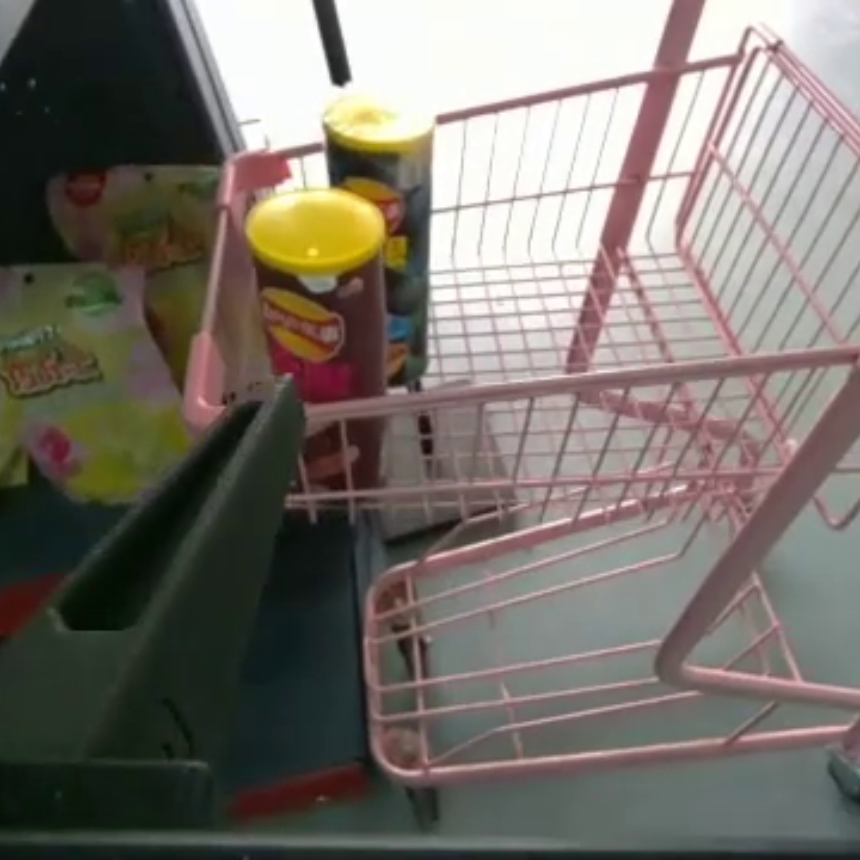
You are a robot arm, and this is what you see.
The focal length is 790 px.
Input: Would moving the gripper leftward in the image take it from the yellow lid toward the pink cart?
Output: No.
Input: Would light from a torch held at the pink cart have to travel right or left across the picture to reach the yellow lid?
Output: Left.
